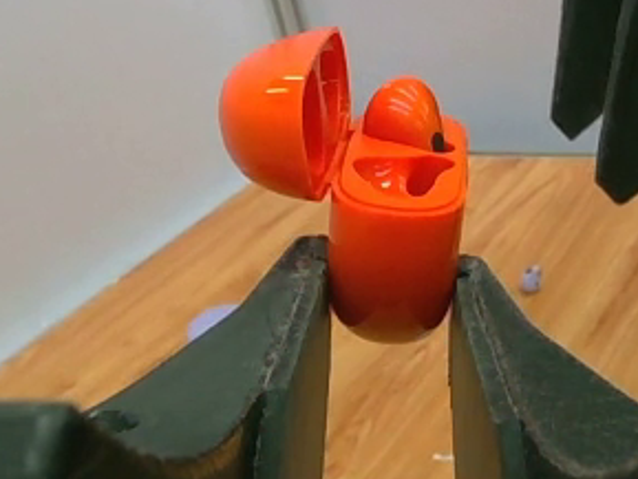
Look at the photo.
[request] please estimate depth for the earbud at x=405, y=111
In inches, please.
[reply] 5.3
[request] Is the earbud at x=405, y=111 more than 1.1 inches wide, edge to edge? True or false?
[reply] False
[request] What's the distance to the orange-red charging case from the camera position in inches?
[reply] 5.1
